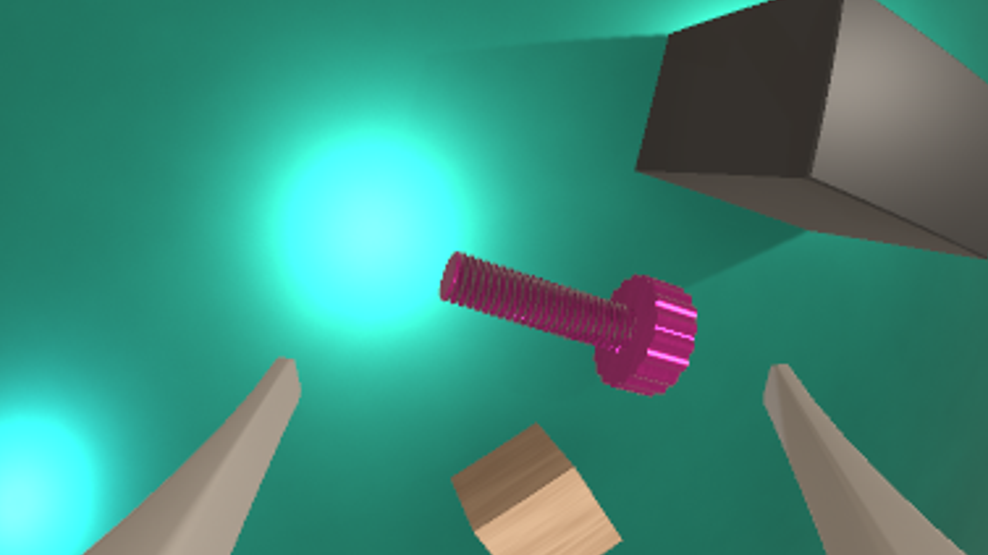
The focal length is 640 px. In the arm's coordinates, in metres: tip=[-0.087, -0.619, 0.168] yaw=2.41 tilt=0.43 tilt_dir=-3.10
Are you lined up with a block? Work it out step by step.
Block: pixel (533, 511)
Spot straight below the gripper: (454, 300)
Gap right in the image ≈ 0.016 m
Gap up in the image ≈ -0.061 m
Image right, in the arm's axes = (cos(yaw), sin(yaw)) = (cos(2.41), sin(2.41)) = (-0.744, 0.668)
Image up, in the arm's axes = (-sin(yaw), cos(yaw)) = (-0.668, -0.744)
Move = gap right × image right + gap up × image up = 0.016 × (-0.744, 0.668) + (-0.061) × (-0.668, -0.744) = (0.029, 0.056) m
Goal = tip + move = (-0.087, -0.619) + (0.029, 0.056) = (-0.058, -0.563) m
Length of the move = √(0.029² + 0.056²) = 0.063 m
Lined up (within 0.02 m)? 0.063 ≥ 0.02, so no
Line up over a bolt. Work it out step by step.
Bolt: pixel (627, 331)
Spot straight below the gripper: (454, 300)
Gap right in the image ≈ 0.050 m
Gap up in the image ≈ -0.008 m
Image right, in the arm's axes = (cos(yaw), sin(yaw)) = (cos(2.41), sin(2.41)) = (-0.744, 0.668)
Image up, in the arm's axes = (-sin(yaw), cos(yaw)) = (-0.668, -0.744)
Move = gap right × image right + gap up × image up = 0.050 × (-0.744, 0.668) + (-0.008) × (-0.668, -0.744) = (-0.032, 0.039) m
Goal = tip + move = (-0.087, -0.619) + (-0.032, 0.039) = (-0.119, -0.580) m
Length of the move = √((-0.032)² + 0.039²) = 0.050 m
Lined up before moving (within 0.02 m)? 0.050 ≥ 0.02, so no
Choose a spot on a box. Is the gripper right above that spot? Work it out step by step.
Box: pixel (832, 121)
Spot straight below the gripper: (454, 300)
Gap right in the image ≈ 0.071 m
Gap up in the image ≈ 0.057 m
Image right, in the arm's axes = (cos(yaw), sin(yaw)) = (cos(2.41), sin(2.41)) = (-0.744, 0.668)
Image up, in the arm's axes = (-sin(yaw), cos(yaw)) = (-0.668, -0.744)
Move = gap right × image right + gap up × image up = 0.071 × (-0.744, 0.668) + 0.057 × (-0.668, -0.744) = (-0.091, 0.005) m
Goal = tip + move = (-0.087, -0.619) + (-0.091, 0.005) = (-0.178, -0.614) m
Length of the move = √((-0.091)² + 0.005²) = 0.091 m
Lined up (within 0.02 m)? 0.091 ≥ 0.02, so no
